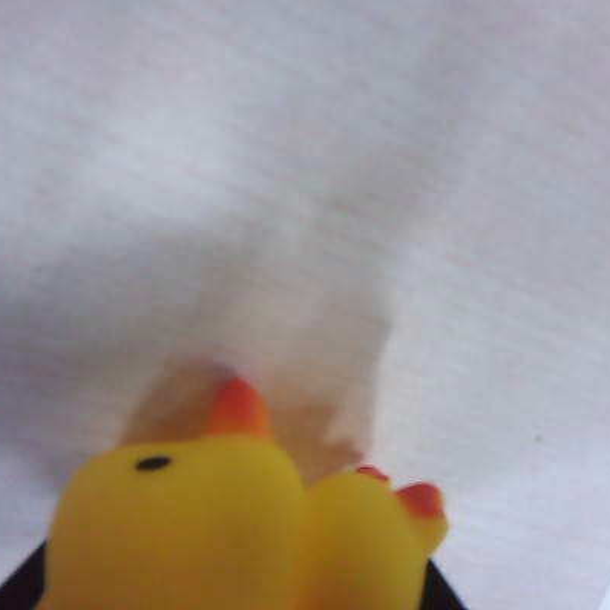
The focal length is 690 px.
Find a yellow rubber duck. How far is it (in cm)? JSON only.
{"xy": [209, 521], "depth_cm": 7.6}
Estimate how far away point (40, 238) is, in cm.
8.1
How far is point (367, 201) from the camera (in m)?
0.084
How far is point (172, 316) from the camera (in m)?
0.089
